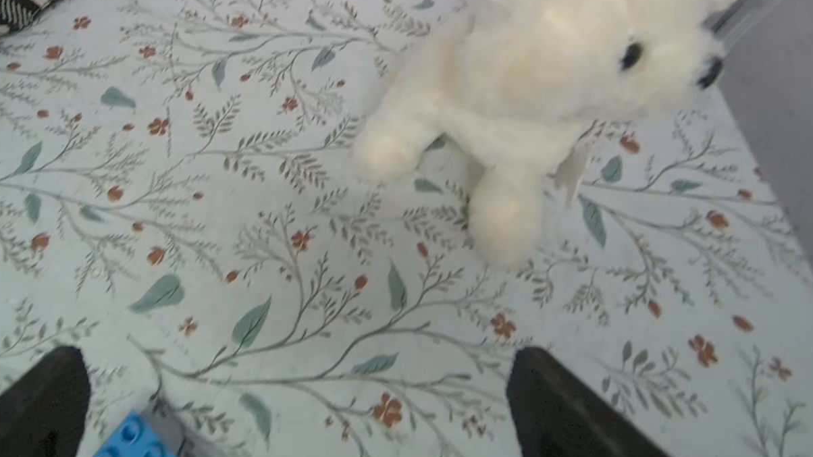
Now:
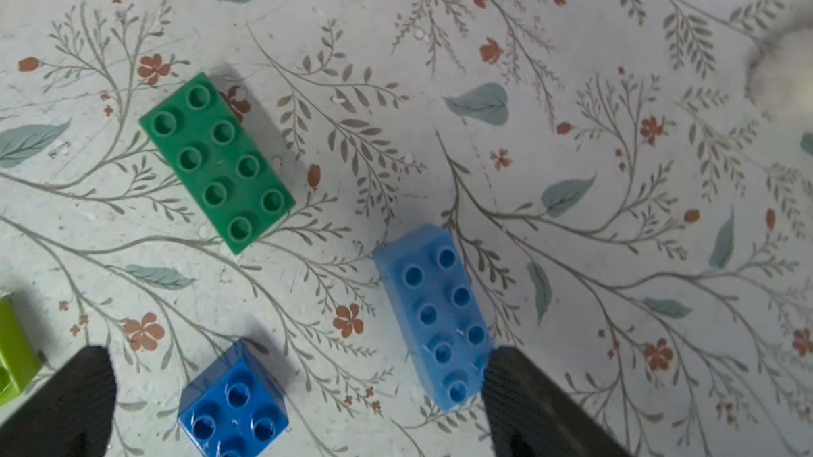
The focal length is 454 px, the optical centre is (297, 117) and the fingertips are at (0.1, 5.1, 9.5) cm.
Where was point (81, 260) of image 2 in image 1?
out of view
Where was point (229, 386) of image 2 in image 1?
out of view
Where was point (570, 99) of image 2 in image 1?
[230, 253]
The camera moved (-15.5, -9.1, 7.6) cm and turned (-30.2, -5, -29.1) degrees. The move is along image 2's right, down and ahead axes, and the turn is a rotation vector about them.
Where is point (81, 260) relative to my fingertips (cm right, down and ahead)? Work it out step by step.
In image 1: out of view, so can't triangulate
Depth ≈ 19.0 cm
Right of the camera ≈ -9.1 cm
Down from the camera ≈ 5.6 cm
From the fingertips = (right, down, depth) − fingertips = (-9.1, 5.6, 19.0) − (0.1, 5.1, 9.5) = (-9.2, 0.5, 9.5) cm
Between the fingers? no
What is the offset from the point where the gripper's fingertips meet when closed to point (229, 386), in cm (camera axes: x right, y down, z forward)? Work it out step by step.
In image 1: out of view, so can't triangulate
Depth ≈ 17.6 cm
Right of the camera ≈ -2.6 cm
Down from the camera ≈ 9.7 cm
From the fingertips = (right, down, depth) − fingertips = (-2.6, 9.7, 17.6) − (0.1, 5.1, 9.5) = (-2.7, 4.6, 8.1) cm
Between the fingers? no
